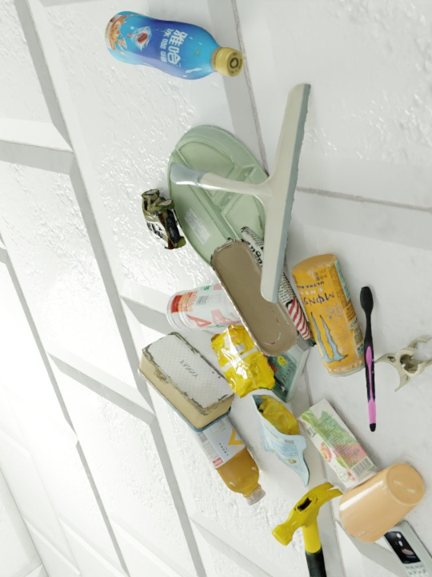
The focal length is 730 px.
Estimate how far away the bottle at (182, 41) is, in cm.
89.3
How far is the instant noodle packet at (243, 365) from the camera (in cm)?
110.2
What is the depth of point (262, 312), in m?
0.98
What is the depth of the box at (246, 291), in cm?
92.2
